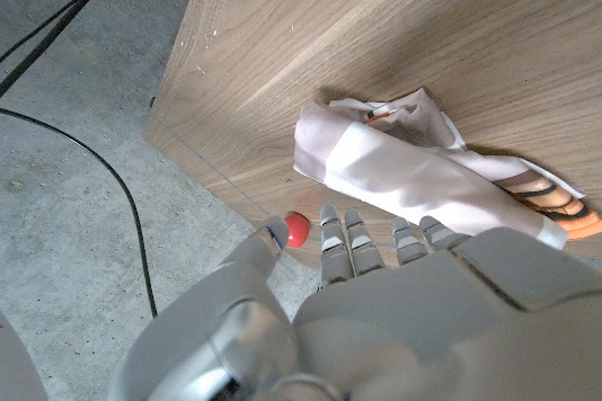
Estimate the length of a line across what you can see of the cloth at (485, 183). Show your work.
Physical span ≈ 32.5 cm
Edge pixels: (303, 108), (598, 231)
Span in pixels = √((598 − 303)² + (231 − 108)²) = 320 px
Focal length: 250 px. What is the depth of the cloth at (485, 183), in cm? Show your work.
Distance = focal length × physical span ÷ span in pixels = 250 × 32.5 ÷ 320 = 25.4 cm
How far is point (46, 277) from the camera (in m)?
0.69
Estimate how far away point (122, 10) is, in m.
0.82
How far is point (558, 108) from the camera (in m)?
0.20
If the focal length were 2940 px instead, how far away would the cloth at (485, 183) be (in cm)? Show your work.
Distance = focal length × physical span ÷ span in pixels = 2940 × 32.5 ÷ 320 = 298.6 cm
